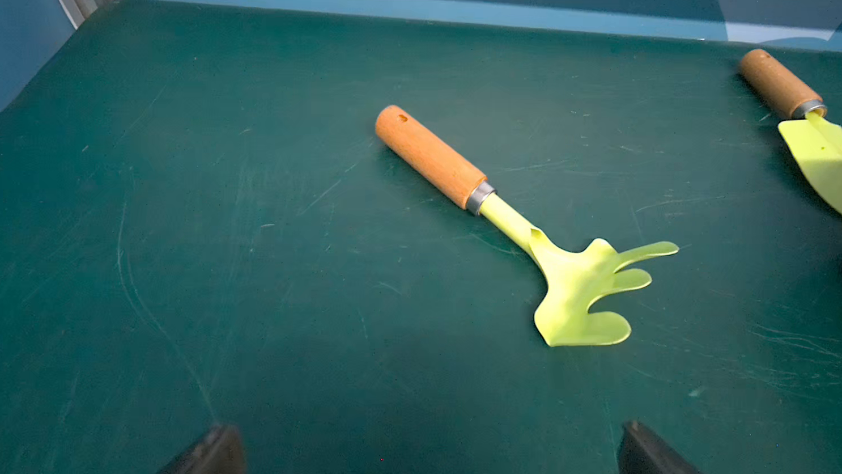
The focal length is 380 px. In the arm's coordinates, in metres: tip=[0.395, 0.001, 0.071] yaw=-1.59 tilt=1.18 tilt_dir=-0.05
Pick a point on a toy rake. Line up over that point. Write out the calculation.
Toy rake: at (570, 280)
Spot straight below the gripper: (418, 470)
Error right in the picture ≈ 0.072 m
Error up in the picture ≈ 0.071 m
Picture right, in the arm's axes = (cos(yaw), sin(yaw)) = (cos(-1.59), sin(-1.59)) = (-0.019, -1.000)
Picture up, in the arm's axes = (-sin(yaw), cos(yaw)) = (1.000, -0.019)
Move = error right × picture right + error up × picture up = 0.072 × (-0.019, -1.000) + 0.071 × (1.000, -0.019) = (0.070, -0.073) m
New position = tip + move = (0.395, 0.001) + (0.070, -0.073) = (0.465, -0.072) m
Distance to move = √(0.070² + (-0.073)²) = 0.101 m
Lined up to begin with (within 0.02 m)? 0.101 ≥ 0.02, so no
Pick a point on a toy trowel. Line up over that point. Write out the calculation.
Toy trowel: at (835, 174)
Spot straight below the gripper: (418, 470)
Error right in the picture ≈ 0.275 m
Error up in the picture ≈ 0.157 m
Picture right, in the arm's axes = (cos(yaw), sin(yaw)) = (cos(-1.59), sin(-1.59)) = (-0.019, -1.000)
Picture up, in the arm's axes = (-sin(yaw), cos(yaw)) = (1.000, -0.019)
Move = error right × picture right + error up × picture up = 0.275 × (-0.019, -1.000) + 0.157 × (1.000, -0.019) = (0.152, -0.278) m
New position = tip + move = (0.395, 0.001) + (0.152, -0.278) = (0.547, -0.277) m
Distance to move = √(0.152² + (-0.278)²) = 0.317 m
Lined up to begin with (within 0.02 m)? 0.317 ≥ 0.02, so no
